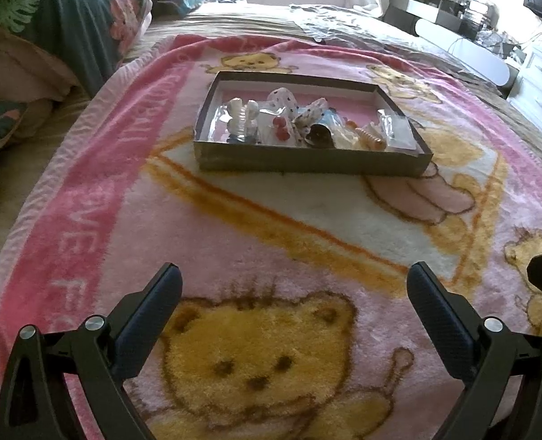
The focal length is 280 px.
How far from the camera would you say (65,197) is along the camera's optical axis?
10.51 inches

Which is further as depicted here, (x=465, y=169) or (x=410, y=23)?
(x=410, y=23)

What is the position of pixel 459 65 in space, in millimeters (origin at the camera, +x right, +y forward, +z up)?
(840, 874, 675)

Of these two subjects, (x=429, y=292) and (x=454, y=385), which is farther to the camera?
(x=454, y=385)

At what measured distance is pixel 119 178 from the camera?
296 mm

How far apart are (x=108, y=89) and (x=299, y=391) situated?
50.7 centimetres

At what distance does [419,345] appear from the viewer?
184 millimetres

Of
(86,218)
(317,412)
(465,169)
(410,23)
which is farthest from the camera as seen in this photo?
(410,23)

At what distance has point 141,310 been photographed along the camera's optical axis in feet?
0.273

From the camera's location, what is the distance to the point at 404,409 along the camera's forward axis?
155mm

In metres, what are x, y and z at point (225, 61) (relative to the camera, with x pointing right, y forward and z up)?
(-0.110, 0.546, 0.356)

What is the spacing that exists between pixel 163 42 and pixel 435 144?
656 mm

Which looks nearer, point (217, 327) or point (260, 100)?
point (217, 327)

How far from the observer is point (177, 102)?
41.3 cm

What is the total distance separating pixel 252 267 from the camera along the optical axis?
0.761ft

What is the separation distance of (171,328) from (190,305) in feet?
0.080

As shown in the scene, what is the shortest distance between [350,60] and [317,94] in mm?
283

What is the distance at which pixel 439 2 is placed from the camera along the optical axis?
1693 millimetres

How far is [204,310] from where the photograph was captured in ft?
0.659

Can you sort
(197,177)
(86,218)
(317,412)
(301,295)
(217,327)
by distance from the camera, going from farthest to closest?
1. (197,177)
2. (86,218)
3. (301,295)
4. (217,327)
5. (317,412)

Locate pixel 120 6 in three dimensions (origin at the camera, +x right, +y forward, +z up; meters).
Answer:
(-0.309, 0.357, 0.399)

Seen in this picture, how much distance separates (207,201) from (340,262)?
14.6cm

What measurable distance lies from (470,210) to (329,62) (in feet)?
1.641
